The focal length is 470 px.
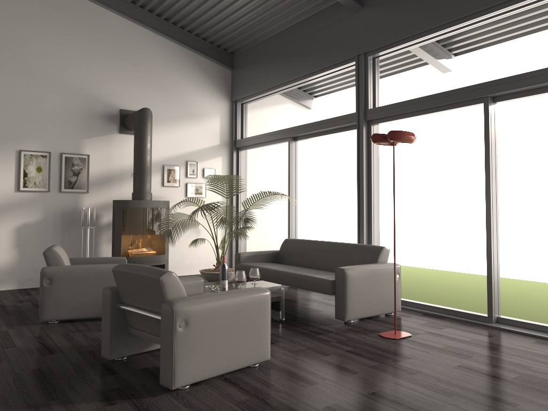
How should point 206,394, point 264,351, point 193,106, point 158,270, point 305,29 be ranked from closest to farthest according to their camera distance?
point 206,394 → point 158,270 → point 264,351 → point 305,29 → point 193,106

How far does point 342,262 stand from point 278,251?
1297 millimetres

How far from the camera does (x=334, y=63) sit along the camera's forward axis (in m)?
6.37

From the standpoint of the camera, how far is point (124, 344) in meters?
3.44

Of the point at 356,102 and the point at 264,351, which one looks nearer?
the point at 264,351

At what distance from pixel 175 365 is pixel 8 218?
483 centimetres

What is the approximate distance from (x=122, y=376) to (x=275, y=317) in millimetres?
1978

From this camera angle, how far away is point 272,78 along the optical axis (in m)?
7.56

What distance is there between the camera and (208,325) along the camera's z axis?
2981 mm

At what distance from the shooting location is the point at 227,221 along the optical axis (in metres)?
8.18

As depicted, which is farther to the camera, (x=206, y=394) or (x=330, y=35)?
(x=330, y=35)

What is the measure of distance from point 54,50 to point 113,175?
2009 mm

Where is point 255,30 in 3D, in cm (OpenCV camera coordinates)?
(-29, -250, 756)

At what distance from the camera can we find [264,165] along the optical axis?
8988 millimetres

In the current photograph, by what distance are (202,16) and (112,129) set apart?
226 cm

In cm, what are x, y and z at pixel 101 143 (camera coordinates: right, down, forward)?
(-264, -67, 727)

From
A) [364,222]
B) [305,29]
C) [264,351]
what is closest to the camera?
[264,351]

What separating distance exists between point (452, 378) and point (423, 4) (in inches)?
154

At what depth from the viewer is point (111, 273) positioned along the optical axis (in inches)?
186

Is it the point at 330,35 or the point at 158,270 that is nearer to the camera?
the point at 158,270

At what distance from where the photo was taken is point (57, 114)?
6917 mm

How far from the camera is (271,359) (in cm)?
349

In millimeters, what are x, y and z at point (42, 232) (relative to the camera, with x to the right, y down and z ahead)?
(-3297, 645, 6740)
